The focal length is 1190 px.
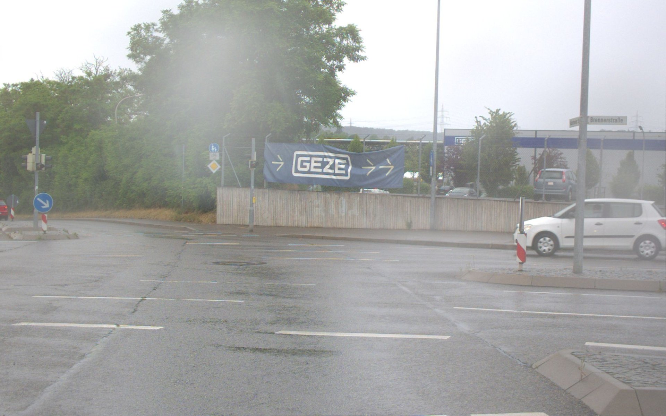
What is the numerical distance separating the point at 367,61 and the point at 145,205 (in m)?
24.0

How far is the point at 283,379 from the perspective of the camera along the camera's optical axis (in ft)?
31.1

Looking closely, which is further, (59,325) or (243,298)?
(243,298)

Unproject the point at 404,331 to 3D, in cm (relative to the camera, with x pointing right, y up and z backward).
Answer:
(79, -137, -1276)

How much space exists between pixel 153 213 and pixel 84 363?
56.0 metres

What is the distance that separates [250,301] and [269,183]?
34235mm

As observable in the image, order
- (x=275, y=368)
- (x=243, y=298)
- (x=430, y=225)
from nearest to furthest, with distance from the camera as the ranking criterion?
1. (x=275, y=368)
2. (x=243, y=298)
3. (x=430, y=225)

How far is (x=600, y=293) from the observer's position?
18.2 meters

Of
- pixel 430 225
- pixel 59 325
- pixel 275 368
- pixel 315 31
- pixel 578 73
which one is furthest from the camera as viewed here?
pixel 315 31

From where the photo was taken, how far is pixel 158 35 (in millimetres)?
59443

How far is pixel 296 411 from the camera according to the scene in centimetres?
799

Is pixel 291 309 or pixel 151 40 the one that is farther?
pixel 151 40

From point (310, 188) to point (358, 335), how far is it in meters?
32.3

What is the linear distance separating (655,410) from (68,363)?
195 inches

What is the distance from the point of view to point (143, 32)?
59.4m

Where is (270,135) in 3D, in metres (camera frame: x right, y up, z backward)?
(-2.63, 2.94, -51.25)

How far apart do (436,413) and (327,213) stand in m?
35.9

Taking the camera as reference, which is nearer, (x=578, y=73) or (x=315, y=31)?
(x=578, y=73)

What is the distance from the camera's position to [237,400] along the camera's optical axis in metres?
8.41

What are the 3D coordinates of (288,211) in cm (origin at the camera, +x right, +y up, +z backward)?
(-162, -28, -4529)

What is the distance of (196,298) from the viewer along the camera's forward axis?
1626 centimetres

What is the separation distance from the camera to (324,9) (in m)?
49.4

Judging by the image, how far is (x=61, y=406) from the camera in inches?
320
